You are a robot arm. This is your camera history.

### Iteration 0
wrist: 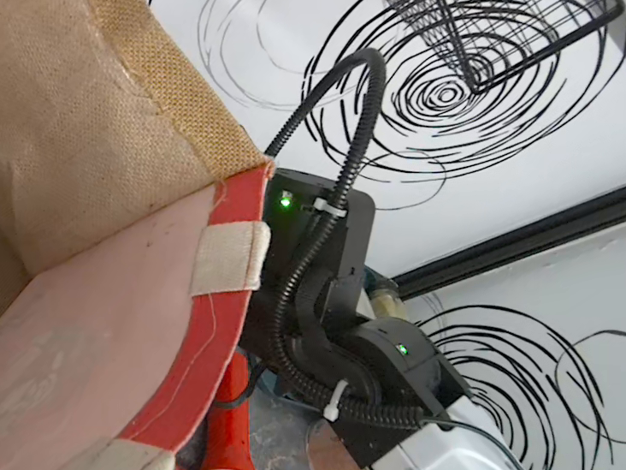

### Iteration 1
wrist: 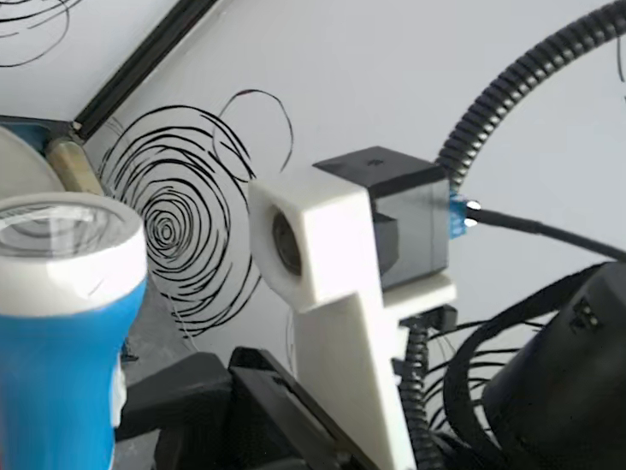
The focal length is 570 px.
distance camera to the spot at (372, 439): 19cm.
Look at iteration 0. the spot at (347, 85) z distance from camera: 68cm.
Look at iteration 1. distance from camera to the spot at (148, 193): 85cm.
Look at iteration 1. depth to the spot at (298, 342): 20cm.
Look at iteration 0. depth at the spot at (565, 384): 88cm.
